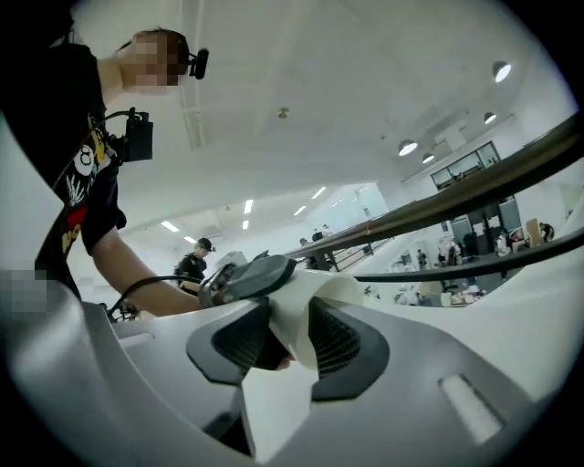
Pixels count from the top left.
pixel (x=270, y=160) distance from lens: 264 centimeters
measured distance pixel (x=270, y=160) to pixel (x=286, y=170): 39 centimeters
pixel (x=338, y=160) depth value: 330 centimeters
pixel (x=219, y=202) camera depth: 232 centimeters
depth of pixel (x=286, y=151): 273 centimeters
depth of pixel (x=286, y=170): 283 centimeters
